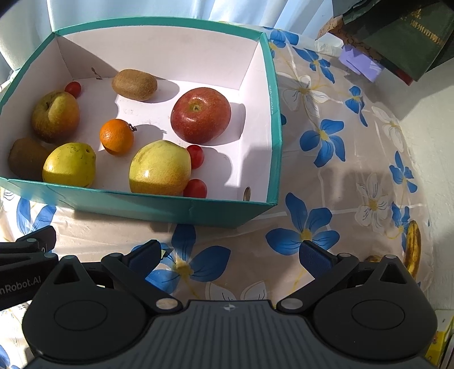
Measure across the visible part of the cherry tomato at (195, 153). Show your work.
Real size ≈ 2.5 cm
Endpoints: (193, 144), (199, 166)
Apparent size = √((199 − 193)² + (166 − 144)²) = 23 px
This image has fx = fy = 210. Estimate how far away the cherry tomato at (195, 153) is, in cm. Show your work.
Distance = focal length × real size ÷ apparent size = 210 × 2.5 ÷ 23 = 22.8 cm
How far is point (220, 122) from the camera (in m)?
0.216
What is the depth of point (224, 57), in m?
0.228
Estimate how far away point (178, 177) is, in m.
0.181
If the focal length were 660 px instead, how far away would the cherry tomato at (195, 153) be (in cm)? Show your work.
Distance = focal length × real size ÷ apparent size = 660 × 2.5 ÷ 23 = 71.7 cm
